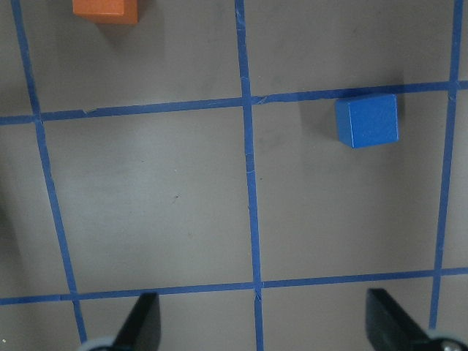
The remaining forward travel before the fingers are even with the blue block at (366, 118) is 7.7 inches.
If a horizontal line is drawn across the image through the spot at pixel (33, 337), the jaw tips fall above it.
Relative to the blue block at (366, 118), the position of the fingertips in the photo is lower.
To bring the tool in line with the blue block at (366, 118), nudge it right.
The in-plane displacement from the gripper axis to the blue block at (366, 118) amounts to 4.7 inches right and 3.7 inches up.
